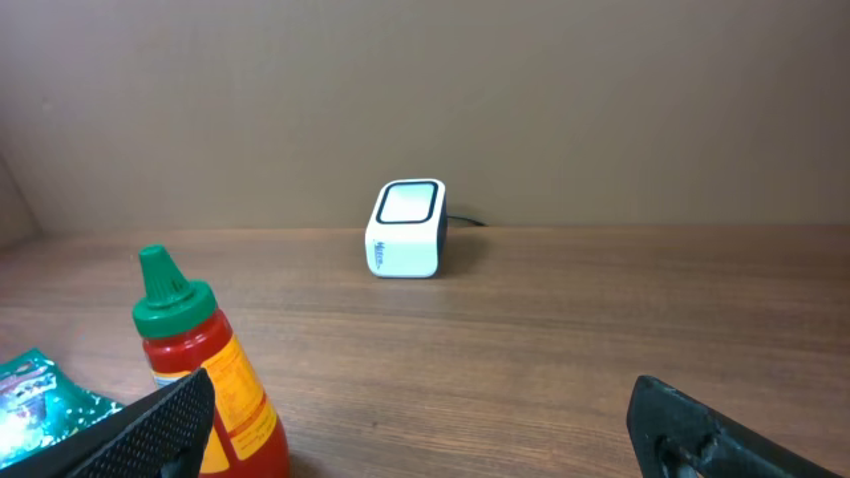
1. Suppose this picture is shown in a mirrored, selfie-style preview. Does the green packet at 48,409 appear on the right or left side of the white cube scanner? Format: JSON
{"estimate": "right"}
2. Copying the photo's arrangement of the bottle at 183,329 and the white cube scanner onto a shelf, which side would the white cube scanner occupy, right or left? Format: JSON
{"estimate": "right"}
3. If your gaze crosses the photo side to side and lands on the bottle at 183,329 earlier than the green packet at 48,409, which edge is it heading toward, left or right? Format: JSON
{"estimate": "left"}
